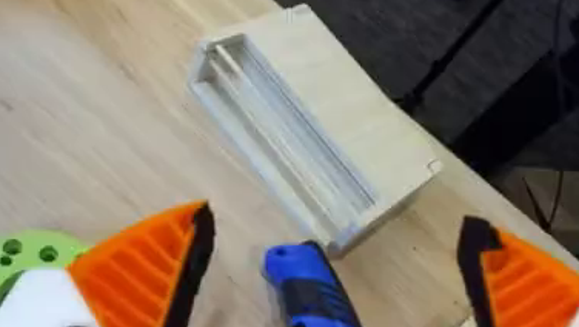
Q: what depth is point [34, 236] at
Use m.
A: 0.336 m
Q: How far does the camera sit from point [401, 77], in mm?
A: 1948 mm
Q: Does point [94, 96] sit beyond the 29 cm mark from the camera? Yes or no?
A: Yes
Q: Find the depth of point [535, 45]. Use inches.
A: 95.3 in
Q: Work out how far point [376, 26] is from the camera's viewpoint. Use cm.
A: 204.6 cm
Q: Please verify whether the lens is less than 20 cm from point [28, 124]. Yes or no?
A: No
